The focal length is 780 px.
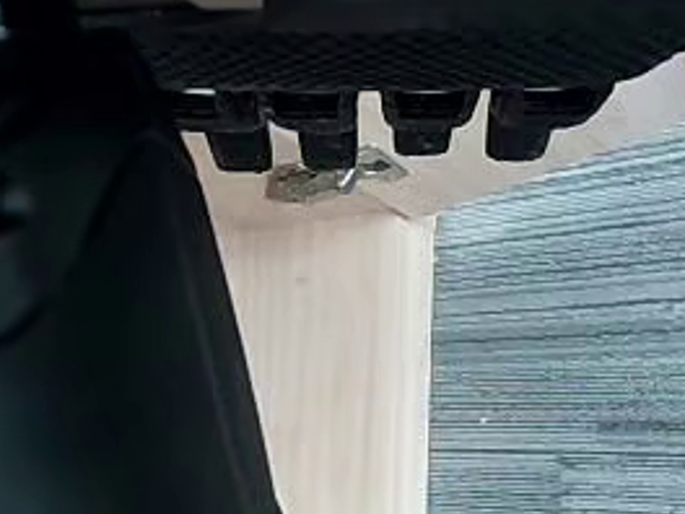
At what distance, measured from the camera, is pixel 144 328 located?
0.205 feet

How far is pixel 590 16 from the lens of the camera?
73 mm

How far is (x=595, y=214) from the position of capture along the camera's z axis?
64.9cm

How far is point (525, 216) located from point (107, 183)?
650mm

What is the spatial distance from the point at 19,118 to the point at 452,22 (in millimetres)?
38

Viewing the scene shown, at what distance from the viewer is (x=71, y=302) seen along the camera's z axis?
0.057 metres

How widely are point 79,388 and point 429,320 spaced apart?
650 mm

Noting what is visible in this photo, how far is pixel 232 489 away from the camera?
0.073m

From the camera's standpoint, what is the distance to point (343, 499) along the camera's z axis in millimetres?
648

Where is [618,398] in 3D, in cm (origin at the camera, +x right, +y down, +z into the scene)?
(21.8, 11.1, 60.2)

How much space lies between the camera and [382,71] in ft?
0.280

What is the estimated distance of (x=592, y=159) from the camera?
26.09 inches

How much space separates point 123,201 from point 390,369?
0.614 meters

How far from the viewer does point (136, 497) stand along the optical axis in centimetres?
6.2

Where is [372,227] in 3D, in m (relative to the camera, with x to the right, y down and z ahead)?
(0.026, -0.026, 0.685)

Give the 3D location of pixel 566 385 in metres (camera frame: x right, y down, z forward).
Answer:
(0.184, 0.105, 0.628)
